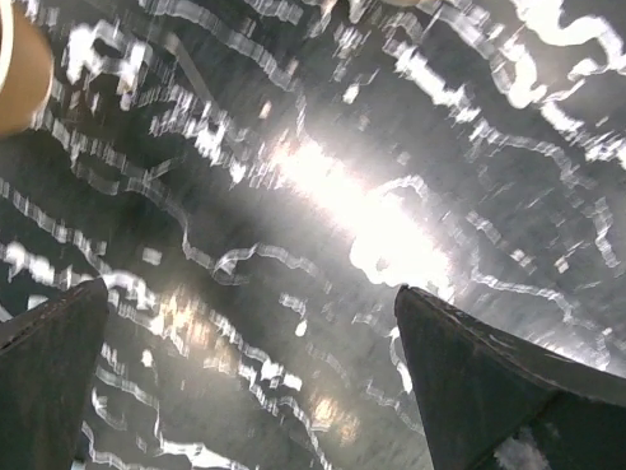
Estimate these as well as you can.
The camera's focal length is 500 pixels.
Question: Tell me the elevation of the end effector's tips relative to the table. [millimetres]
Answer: The drop is 135 millimetres.

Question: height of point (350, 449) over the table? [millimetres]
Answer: It's 0 millimetres up.

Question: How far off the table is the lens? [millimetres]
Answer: The camera is at 280 millimetres.

